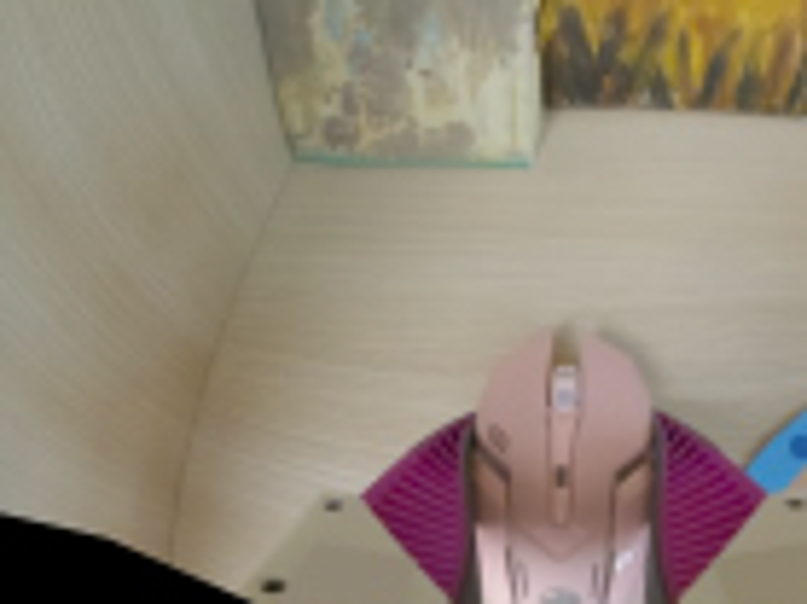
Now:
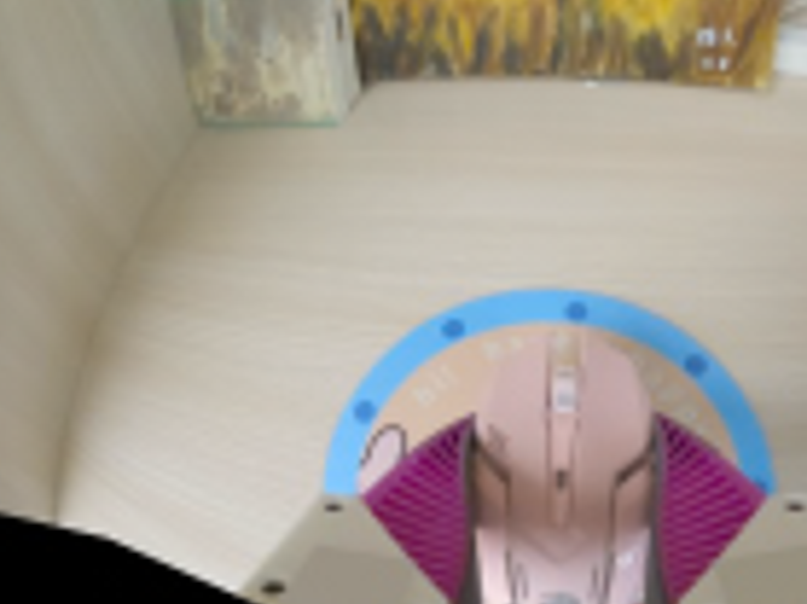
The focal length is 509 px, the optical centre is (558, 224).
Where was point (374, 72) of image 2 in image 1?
[564, 97]
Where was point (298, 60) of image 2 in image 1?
[478, 75]
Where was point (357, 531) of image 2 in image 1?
on the gripper
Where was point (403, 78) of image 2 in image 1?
[604, 107]
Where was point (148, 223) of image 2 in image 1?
[238, 309]
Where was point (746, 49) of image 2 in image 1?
out of view
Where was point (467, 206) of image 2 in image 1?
[760, 285]
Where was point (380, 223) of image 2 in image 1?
[657, 315]
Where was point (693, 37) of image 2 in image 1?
out of view
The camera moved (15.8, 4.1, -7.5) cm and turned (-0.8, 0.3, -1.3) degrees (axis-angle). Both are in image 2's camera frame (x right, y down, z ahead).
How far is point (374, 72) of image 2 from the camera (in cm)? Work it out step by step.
Match in image 1: (564, 97)
Lens distortion: too large to triangulate
Depth ≈ 39.4 cm
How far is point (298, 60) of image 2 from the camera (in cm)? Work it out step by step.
Match in image 1: (478, 75)
Lens distortion: too large to triangulate
Depth ≈ 34.3 cm
